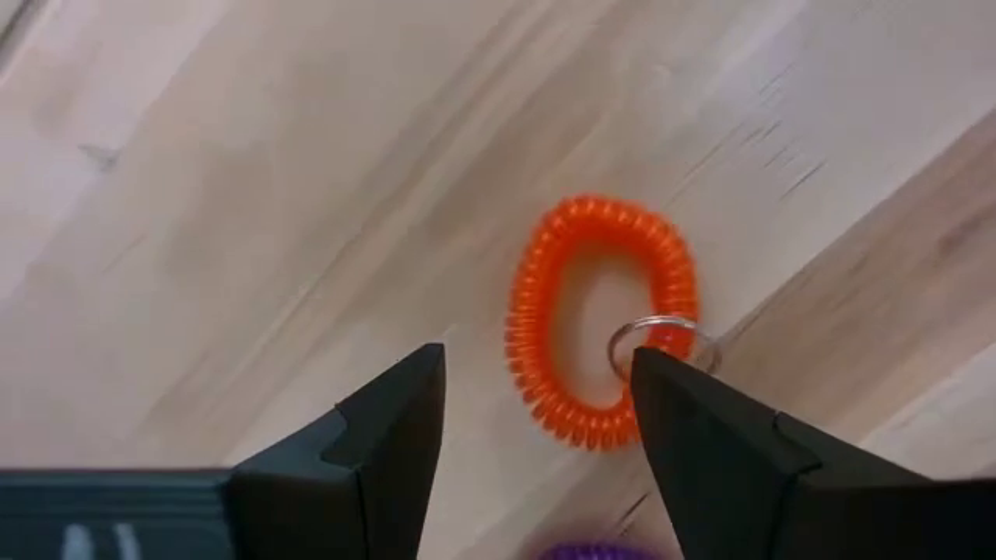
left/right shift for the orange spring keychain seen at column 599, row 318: 13 mm right
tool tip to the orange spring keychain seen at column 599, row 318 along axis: 15 mm
